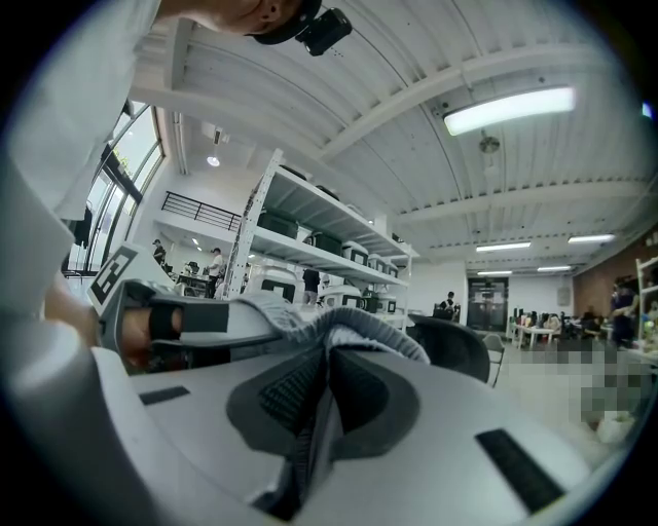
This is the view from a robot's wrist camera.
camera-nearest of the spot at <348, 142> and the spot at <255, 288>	spot at <255, 288>
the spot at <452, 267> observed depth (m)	4.17
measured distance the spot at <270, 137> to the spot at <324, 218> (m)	1.13
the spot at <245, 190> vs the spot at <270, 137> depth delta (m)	4.41
